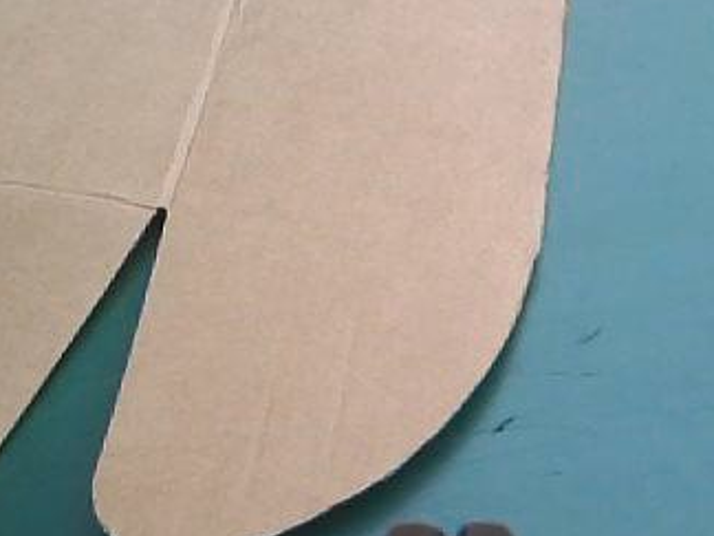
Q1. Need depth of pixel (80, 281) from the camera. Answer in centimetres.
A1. 27.5 cm.

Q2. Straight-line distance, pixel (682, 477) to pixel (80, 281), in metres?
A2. 0.152 m.

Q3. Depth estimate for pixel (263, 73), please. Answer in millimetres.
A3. 304 mm.

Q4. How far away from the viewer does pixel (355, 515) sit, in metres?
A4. 0.243 m.

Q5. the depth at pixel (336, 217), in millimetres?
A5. 281 mm.

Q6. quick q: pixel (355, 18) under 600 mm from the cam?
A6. Yes.

